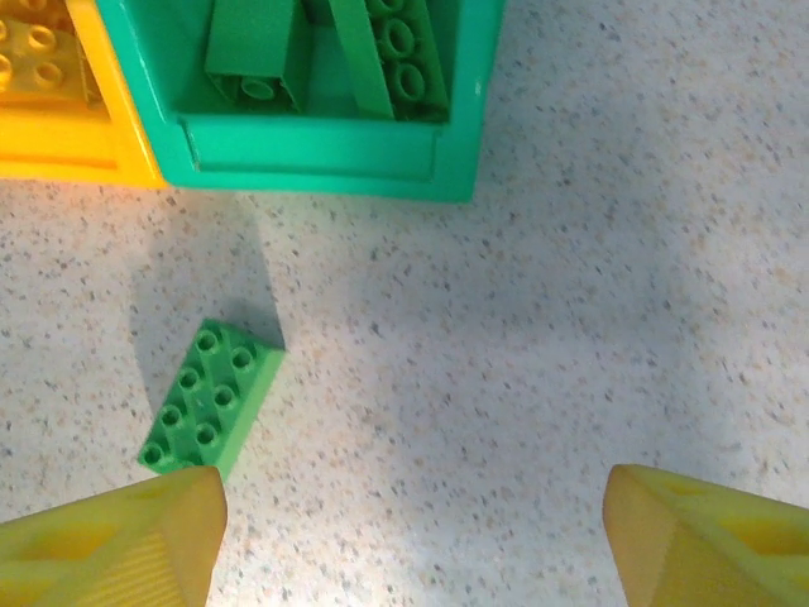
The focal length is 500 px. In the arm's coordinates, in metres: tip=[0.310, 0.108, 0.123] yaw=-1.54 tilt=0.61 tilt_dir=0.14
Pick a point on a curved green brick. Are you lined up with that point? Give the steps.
Curved green brick: pixel (386, 34)
Going straight down, the gripper lands at: (434, 433)
Error right in the picture ≈ -0.013 m
Error up in the picture ≈ 0.148 m
Picture right, in the arm's axes = (cos(yaw), sin(yaw)) = (cos(-1.54), sin(-1.54)) = (0.031, -1.000)
Picture up, in the arm's axes = (-sin(yaw), cos(yaw)) = (1.000, 0.031)
Move = error right × picture right + error up × picture up = -0.013 × (0.031, -1.000) + 0.148 × (1.000, 0.031) = (0.148, 0.018) m
Goal = tip + move = (0.310, 0.108) + (0.148, 0.018) = (0.458, 0.126) m
Distance to move = √(0.148² + 0.018²) = 0.149 m
Lined up (within 0.02 m)? 0.149 ≥ 0.02, so no
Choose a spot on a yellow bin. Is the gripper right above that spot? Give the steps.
Yellow bin: pixel (71, 127)
Going straight down, the gripper lands at: (434, 433)
Error right in the picture ≈ -0.132 m
Error up in the picture ≈ 0.117 m
Picture right, in the arm's axes = (cos(yaw), sin(yaw)) = (cos(-1.54), sin(-1.54)) = (0.031, -1.000)
Picture up, in the arm's axes = (-sin(yaw), cos(yaw)) = (1.000, 0.031)
Move = error right × picture right + error up × picture up = -0.132 × (0.031, -1.000) + 0.117 × (1.000, 0.031) = (0.113, 0.136) m
Goal = tip + move = (0.310, 0.108) + (0.113, 0.136) = (0.423, 0.244) m
Distance to move = √(0.113² + 0.136²) = 0.177 m
Lined up (within 0.02 m)? 0.177 ≥ 0.02, so no
